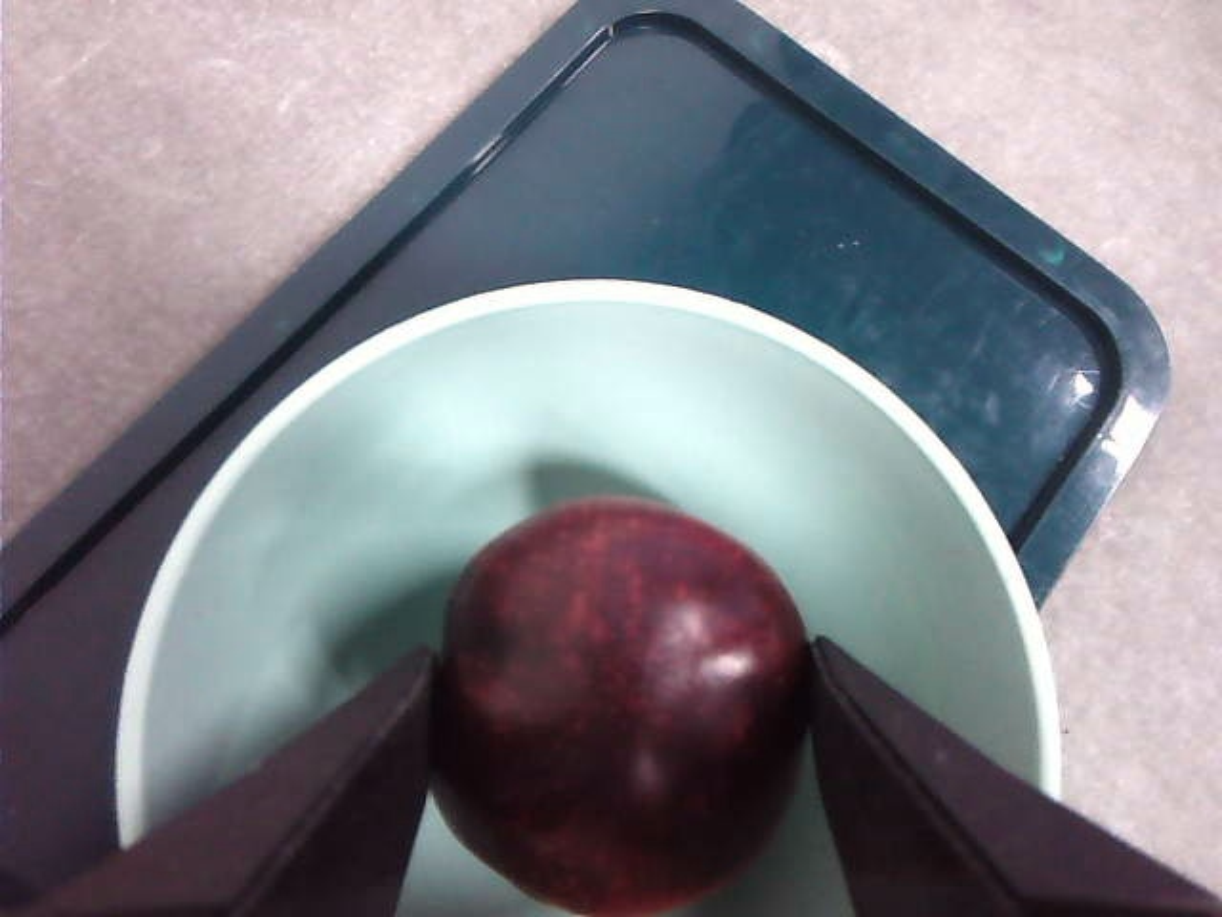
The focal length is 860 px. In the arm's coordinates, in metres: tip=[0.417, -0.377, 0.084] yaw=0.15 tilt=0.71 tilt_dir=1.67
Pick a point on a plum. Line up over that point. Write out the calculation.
Plum: pixel (621, 698)
Where the gripper would land: (632, 668)
Offset right in the picture ≈ -0.002 m
Offset up in the picture ≈ -0.006 m
Picture right, in the arm's axes = (cos(yaw), sin(yaw)) = (cos(0.15), sin(0.15)) = (0.989, 0.149)
Picture up, in the arm's axes = (-sin(yaw), cos(yaw)) = (-0.149, 0.989)
Move = offset right * picture right + offset up * picture up = -0.002 * (0.989, 0.149) + (-0.006) * (-0.149, 0.989) = (-0.001, -0.006) m
New position = tip + move = (0.417, -0.377) + (-0.001, -0.006) = (0.416, -0.383) m
Length of the move = sqrt((-0.001)^2 + (-0.006)^2) = 0.006 m
Lined up to begin with (within 0.02 m)? 0.006 < 0.02, so yes
